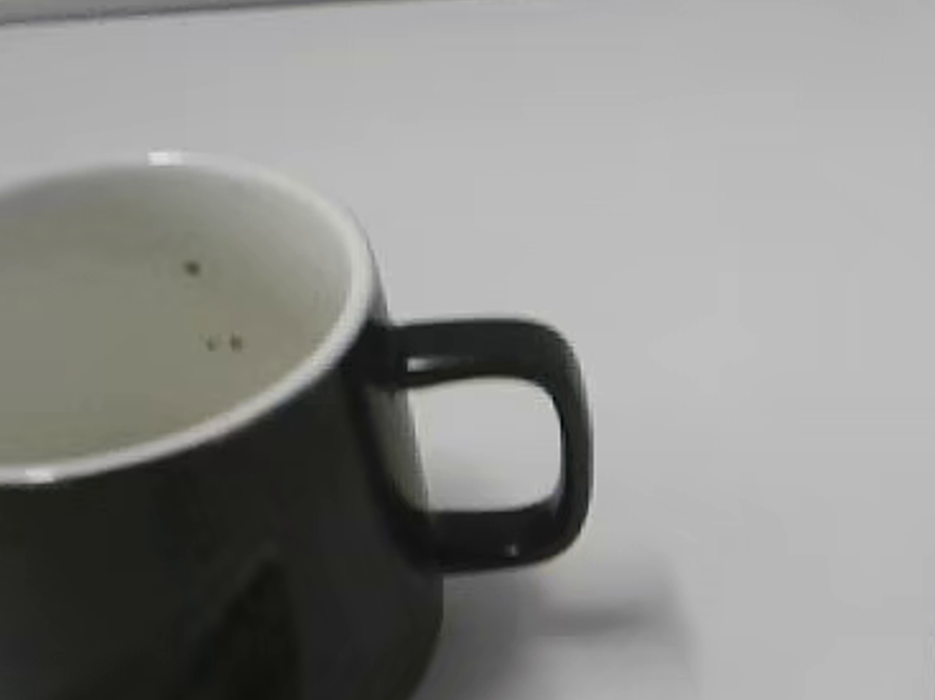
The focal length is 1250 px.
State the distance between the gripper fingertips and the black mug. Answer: Around 5.9 inches
